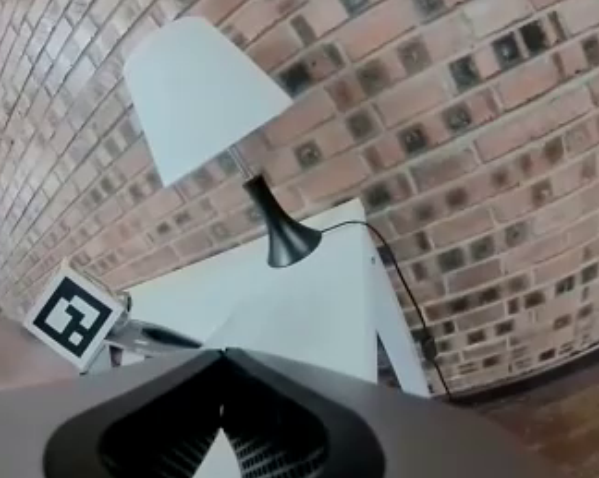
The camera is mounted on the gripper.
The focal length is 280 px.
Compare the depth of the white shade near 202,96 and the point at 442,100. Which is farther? point at 442,100
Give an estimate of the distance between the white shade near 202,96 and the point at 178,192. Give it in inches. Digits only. 13.6
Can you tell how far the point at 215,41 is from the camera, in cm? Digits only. 27.2
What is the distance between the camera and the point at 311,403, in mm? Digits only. 74
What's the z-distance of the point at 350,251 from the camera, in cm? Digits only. 37.1
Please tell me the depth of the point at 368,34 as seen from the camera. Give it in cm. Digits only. 37.0
